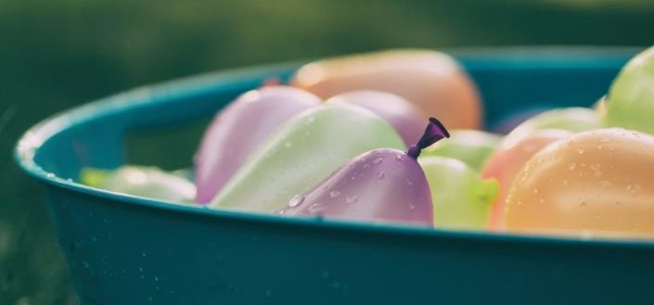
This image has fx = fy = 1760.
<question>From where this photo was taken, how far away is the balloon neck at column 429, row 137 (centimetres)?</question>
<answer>60.7 centimetres.</answer>
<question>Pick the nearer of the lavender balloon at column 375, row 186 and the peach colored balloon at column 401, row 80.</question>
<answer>The lavender balloon is the nearer one.</answer>
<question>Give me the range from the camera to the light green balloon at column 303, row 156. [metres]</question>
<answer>Looks like 0.649 metres.</answer>
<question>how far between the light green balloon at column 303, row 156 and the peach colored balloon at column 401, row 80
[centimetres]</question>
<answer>Somewhere around 25.7 centimetres.</answer>
